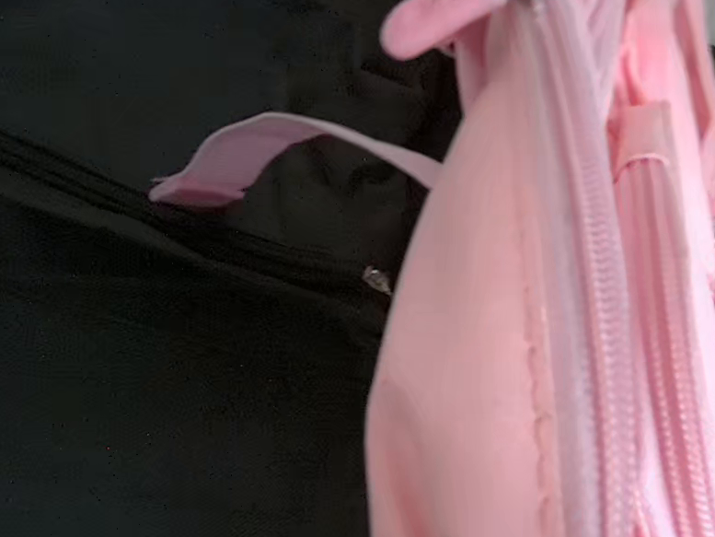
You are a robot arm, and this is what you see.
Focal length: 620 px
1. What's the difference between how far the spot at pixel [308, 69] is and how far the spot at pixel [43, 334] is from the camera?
0.065 m
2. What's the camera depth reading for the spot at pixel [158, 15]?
0.282 m
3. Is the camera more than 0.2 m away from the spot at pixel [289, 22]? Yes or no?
yes
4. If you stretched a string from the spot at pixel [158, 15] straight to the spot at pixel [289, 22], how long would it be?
0.051 m
